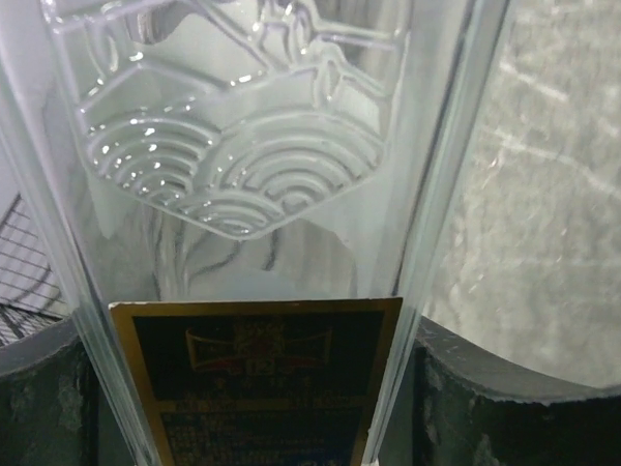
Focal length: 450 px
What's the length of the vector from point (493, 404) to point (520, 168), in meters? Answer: 0.291 meters.
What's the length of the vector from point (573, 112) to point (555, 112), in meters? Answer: 0.011 meters.
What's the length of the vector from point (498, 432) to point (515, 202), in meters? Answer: 0.278 meters.
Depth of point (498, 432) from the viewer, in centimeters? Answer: 6.2 centimeters.
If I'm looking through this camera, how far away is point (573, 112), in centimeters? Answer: 31.6 centimeters.
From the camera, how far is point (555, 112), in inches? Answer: 12.7 inches.
